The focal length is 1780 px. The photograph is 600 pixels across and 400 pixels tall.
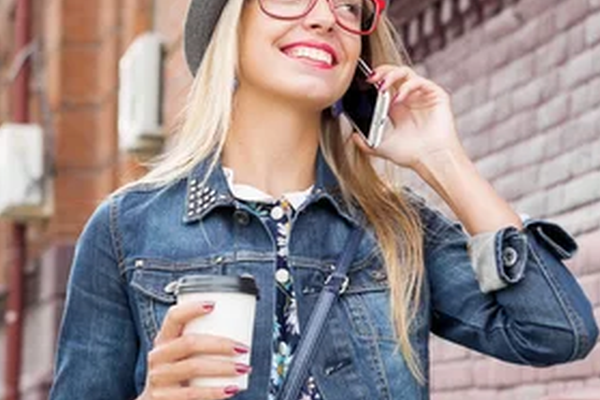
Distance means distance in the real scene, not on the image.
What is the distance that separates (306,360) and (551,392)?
3.21 m

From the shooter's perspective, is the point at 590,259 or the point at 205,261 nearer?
the point at 205,261

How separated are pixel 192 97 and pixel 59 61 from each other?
12264mm

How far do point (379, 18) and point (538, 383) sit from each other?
312 cm

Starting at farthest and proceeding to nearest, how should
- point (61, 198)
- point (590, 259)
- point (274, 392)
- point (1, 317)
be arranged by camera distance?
point (1, 317) > point (61, 198) > point (590, 259) > point (274, 392)

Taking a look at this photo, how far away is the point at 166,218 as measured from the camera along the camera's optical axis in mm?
2688

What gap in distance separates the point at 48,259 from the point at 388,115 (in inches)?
467

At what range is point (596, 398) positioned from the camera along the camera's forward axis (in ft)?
16.6

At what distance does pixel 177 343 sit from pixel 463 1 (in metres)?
4.47

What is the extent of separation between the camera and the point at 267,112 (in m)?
2.80

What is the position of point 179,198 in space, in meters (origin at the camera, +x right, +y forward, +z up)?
(-0.18, 2.71, 0.00)

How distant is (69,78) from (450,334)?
12446 mm

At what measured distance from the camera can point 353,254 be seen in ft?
8.75

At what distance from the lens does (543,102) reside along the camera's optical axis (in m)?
5.88

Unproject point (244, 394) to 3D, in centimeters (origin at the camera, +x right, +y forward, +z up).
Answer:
(-8, 253, -28)

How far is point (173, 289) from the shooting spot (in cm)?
248

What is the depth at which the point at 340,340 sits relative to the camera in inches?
102

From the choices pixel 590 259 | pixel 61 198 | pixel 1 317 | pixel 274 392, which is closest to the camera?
pixel 274 392

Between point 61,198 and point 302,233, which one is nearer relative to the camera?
point 302,233

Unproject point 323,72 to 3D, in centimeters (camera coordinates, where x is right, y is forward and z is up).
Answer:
(4, 277, 20)

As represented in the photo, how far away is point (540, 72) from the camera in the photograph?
590cm

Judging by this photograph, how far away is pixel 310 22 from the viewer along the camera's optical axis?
2765mm

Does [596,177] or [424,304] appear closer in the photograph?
[424,304]
